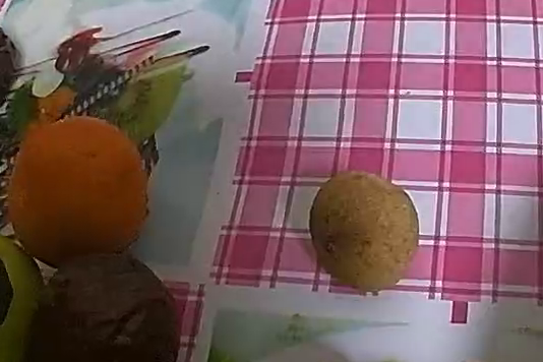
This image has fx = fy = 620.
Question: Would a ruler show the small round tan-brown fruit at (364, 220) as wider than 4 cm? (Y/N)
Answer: N

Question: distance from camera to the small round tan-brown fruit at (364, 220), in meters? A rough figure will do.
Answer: Close to 0.13 m.

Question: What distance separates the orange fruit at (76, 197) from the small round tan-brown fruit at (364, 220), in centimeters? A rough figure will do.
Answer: Looks like 7 cm.

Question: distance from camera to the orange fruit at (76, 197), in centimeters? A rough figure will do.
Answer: 14 cm or so.

